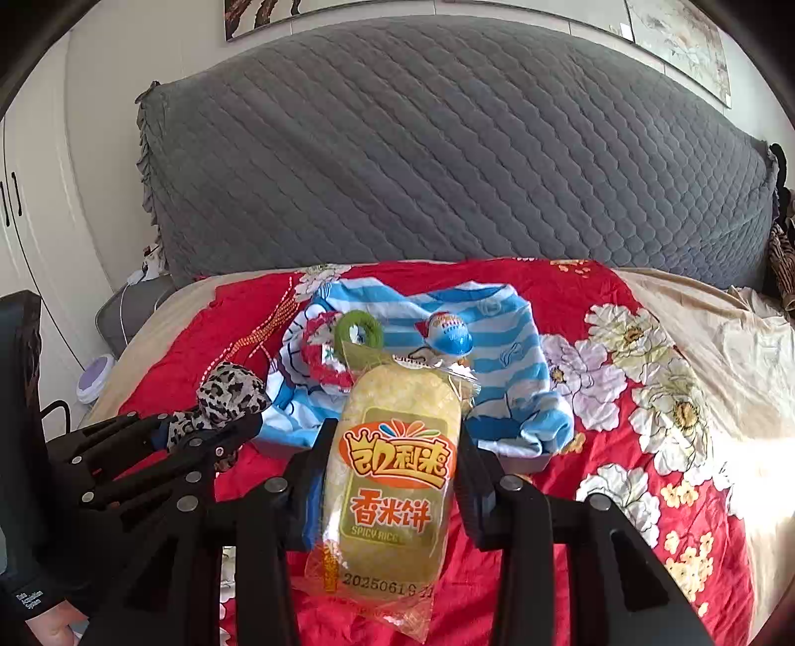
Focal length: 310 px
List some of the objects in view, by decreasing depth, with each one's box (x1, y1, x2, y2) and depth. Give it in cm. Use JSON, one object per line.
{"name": "green scrunchie", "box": [334, 310, 384, 360], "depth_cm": 35.9}
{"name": "blue and white egg", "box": [416, 312, 474, 359], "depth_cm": 30.4}
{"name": "blue striped cloth", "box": [258, 278, 573, 457], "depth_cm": 26.2}

